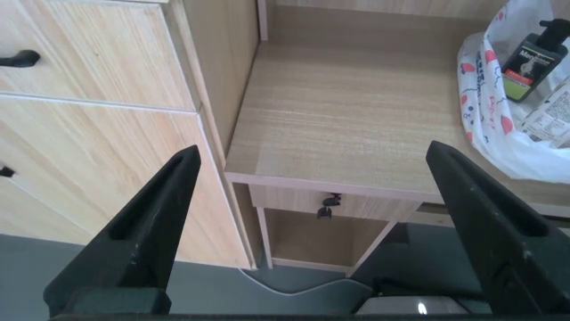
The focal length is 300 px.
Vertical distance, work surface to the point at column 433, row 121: 0.0 centimeters
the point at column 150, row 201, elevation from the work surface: 27.3 centimeters
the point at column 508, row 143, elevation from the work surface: 5.6 centimeters
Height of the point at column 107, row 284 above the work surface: 28.8 centimeters
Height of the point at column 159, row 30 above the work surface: 20.8 centimeters
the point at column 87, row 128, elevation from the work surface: 5.3 centimeters
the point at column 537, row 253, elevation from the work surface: 28.8 centimeters
